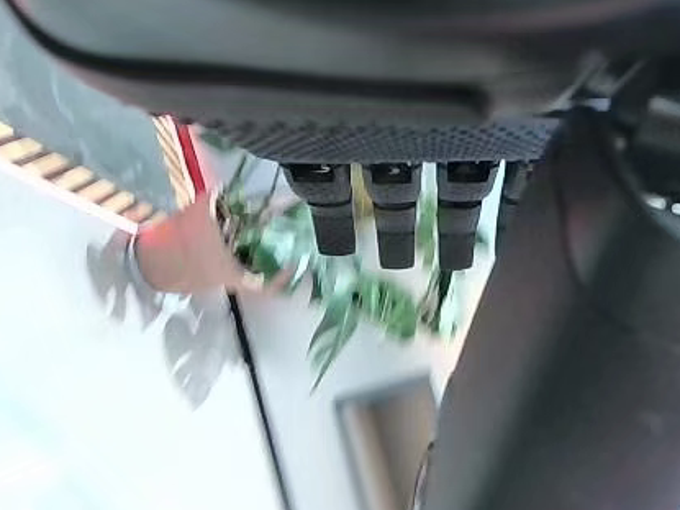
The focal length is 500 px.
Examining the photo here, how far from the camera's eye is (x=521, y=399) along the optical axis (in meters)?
0.055

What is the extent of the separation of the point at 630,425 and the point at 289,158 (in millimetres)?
77

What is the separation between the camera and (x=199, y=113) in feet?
0.247

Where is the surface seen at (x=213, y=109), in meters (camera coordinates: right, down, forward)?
(-0.016, -0.019, 0.072)

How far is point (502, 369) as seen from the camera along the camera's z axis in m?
0.059

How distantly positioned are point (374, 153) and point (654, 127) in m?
0.049

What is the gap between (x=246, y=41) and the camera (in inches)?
2.20

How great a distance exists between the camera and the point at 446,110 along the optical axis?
0.057m

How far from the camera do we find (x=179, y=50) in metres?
0.061

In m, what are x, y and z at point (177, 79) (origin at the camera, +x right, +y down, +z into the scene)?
(-0.020, -0.022, 0.067)

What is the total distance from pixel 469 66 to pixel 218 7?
2.5 cm

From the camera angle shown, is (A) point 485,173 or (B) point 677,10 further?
(A) point 485,173

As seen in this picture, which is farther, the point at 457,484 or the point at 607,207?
the point at 457,484

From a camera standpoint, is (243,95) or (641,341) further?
(243,95)

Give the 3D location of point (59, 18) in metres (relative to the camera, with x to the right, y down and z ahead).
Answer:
(-0.029, -0.025, 0.059)

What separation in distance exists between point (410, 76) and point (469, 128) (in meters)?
0.021

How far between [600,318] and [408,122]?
33 mm

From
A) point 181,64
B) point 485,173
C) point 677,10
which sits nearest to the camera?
point 677,10

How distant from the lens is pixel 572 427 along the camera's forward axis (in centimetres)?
5.3

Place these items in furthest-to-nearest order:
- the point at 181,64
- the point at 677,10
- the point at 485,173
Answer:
1. the point at 485,173
2. the point at 181,64
3. the point at 677,10

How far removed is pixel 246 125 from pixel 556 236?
0.053 metres

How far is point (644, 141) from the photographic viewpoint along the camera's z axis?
0.168 ft

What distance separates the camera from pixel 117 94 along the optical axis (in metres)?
0.073
